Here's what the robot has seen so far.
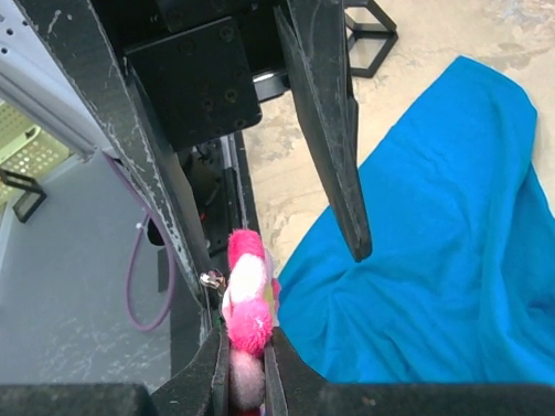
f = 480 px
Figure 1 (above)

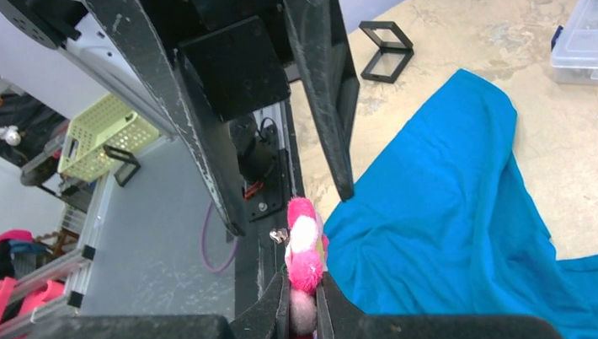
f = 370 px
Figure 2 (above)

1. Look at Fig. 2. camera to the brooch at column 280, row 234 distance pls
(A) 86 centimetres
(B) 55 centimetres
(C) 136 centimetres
B
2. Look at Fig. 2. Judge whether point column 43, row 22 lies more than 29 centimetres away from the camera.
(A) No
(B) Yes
B
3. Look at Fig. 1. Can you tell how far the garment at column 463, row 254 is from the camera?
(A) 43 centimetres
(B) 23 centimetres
A
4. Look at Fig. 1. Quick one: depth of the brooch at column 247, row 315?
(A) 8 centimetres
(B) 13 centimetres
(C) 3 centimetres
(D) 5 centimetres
B
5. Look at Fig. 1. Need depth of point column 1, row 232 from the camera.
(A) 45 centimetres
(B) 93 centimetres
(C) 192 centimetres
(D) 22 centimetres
B
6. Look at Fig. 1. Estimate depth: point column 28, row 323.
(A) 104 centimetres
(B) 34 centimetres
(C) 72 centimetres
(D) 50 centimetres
C
